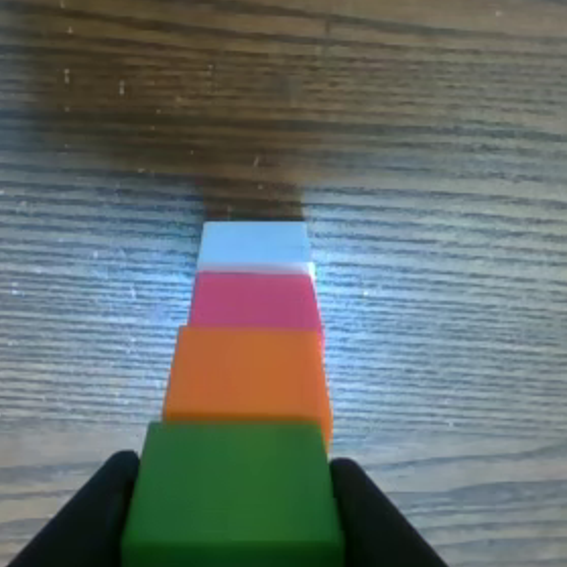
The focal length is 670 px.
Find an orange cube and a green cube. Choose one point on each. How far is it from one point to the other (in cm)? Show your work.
Orange cube: at (246, 370), depth ≈ 10.9 cm
Green cube: at (232, 539), depth ≈ 7.8 cm
Offset across the image ≈ 1.6 cm
Depth offset = 10.9 - 7.8 = 3.1 cm
Distance = sqrt(offset across the image^2 + depth offset^2) = sqrt(1.6^2 + 3.1^2) = 3.5 cm
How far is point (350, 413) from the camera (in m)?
0.193
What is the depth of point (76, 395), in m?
0.192
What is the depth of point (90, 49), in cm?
15.2
